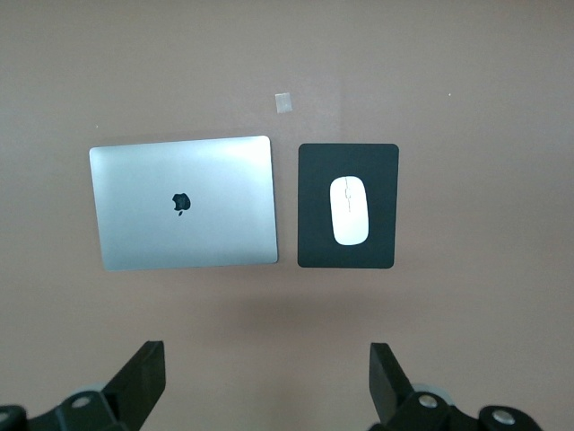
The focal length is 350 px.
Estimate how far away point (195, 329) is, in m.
0.620
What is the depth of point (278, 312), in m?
0.609
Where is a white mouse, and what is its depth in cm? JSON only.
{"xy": [350, 211], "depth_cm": 57.3}
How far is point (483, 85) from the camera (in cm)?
54.5
